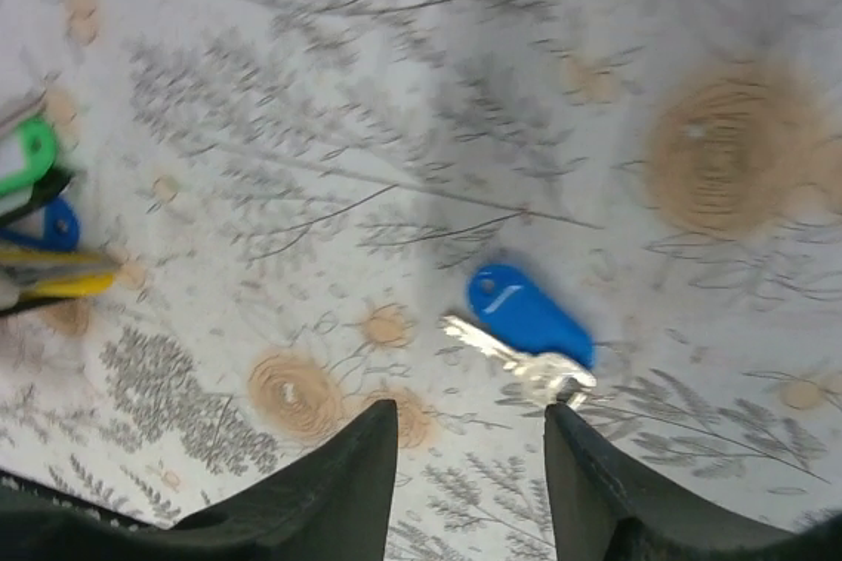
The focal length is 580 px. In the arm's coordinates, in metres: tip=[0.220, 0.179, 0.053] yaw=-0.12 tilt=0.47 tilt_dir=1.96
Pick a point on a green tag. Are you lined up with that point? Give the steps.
Green tag: pixel (25, 153)
Spot straight below the gripper: (506, 333)
Error right in the picture ~ -0.168 m
Error up in the picture ~ 0.053 m
Picture right, in the arm's axes = (cos(yaw), sin(yaw)) = (cos(-0.12), sin(-0.12)) = (0.993, -0.120)
Picture up, in the arm's axes = (-sin(yaw), cos(yaw)) = (0.120, 0.993)
Move = error right * picture right + error up * picture up = -0.168 * (0.993, -0.120) + 0.053 * (0.120, 0.993) = (-0.160, 0.073) m
New position = tip + move = (0.220, 0.179) + (-0.160, 0.073) = (0.060, 0.252) m
Distance to move = sqrt((-0.160)**2 + 0.073**2) = 0.176 m
Lined up (within 0.02 m)? 0.176 >= 0.02, so no
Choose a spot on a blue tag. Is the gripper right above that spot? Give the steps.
Blue tag: pixel (518, 313)
Spot straight below the gripper: (506, 333)
Error right in the picture ~ 0.004 m
Error up in the picture ~ 0.009 m
Picture right, in the arm's axes = (cos(yaw), sin(yaw)) = (cos(-0.12), sin(-0.12)) = (0.993, -0.120)
Picture up, in the arm's axes = (-sin(yaw), cos(yaw)) = (0.120, 0.993)
Move = error right * picture right + error up * picture up = 0.004 * (0.993, -0.120) + 0.009 * (0.120, 0.993) = (0.005, 0.008) m
New position = tip + move = (0.220, 0.179) + (0.005, 0.008) = (0.225, 0.187) m
Distance to move = sqrt(0.005**2 + 0.008**2) = 0.009 m
Lined up (within 0.02 m)? 0.009 < 0.02, so yes
